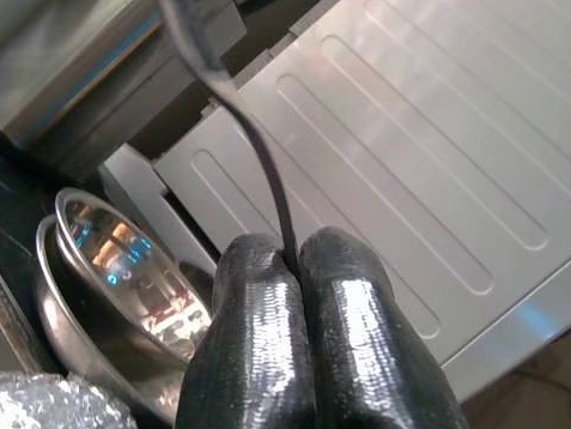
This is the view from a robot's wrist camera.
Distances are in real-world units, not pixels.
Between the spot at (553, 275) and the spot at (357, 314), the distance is sixty centimetres.
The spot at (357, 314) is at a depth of seven centimetres.
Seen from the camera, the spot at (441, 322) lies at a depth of sixty centimetres.
